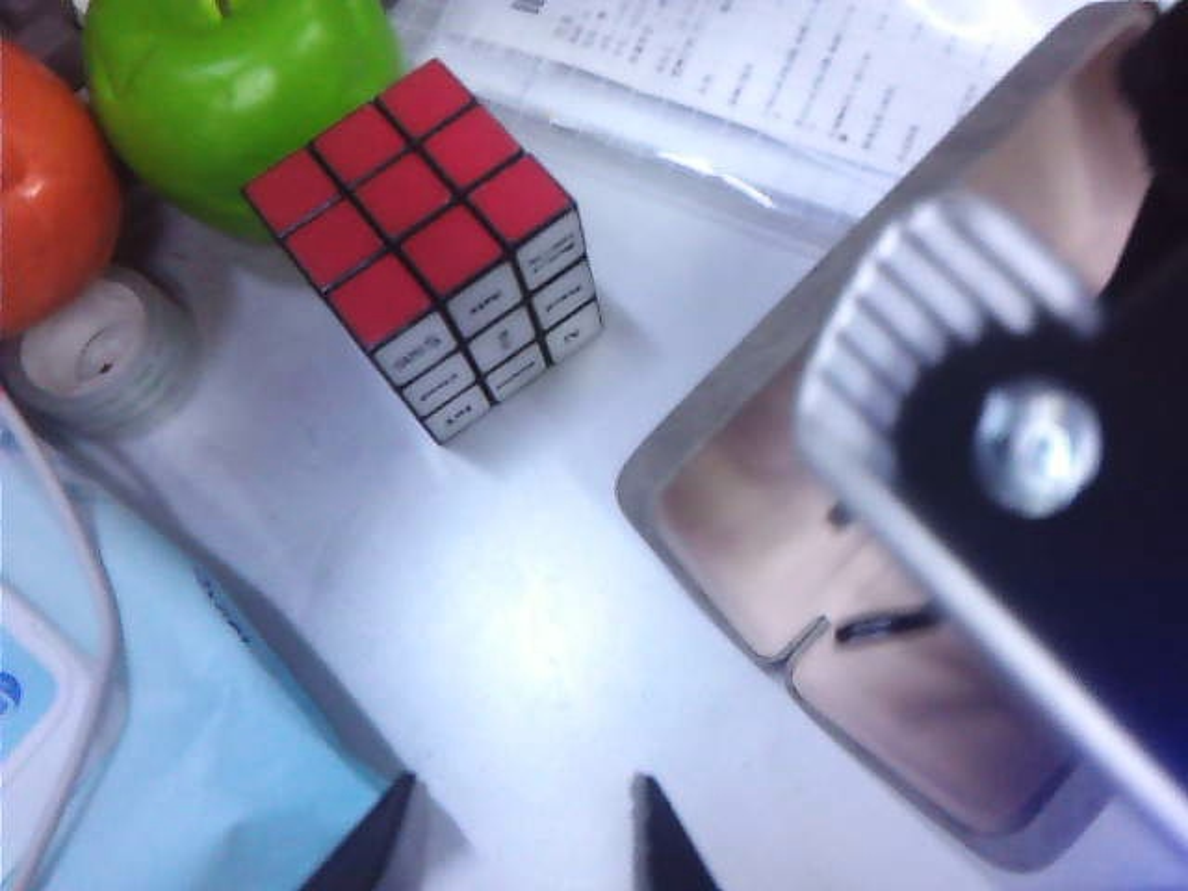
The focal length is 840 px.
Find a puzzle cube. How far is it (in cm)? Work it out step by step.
Position in the image: (431, 232)
Opposite edges: (347, 116), (539, 372)
Size in the image = √((539 - 347)² + (372 - 116)²) = 320 px
Actual size ≈ 7.7 cm
Distance from the camera = focal length · actual size / size in the image = 840 · 7.7 / 320 = 20.2 cm
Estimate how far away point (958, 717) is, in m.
0.16
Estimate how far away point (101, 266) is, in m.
0.22
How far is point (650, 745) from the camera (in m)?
0.20
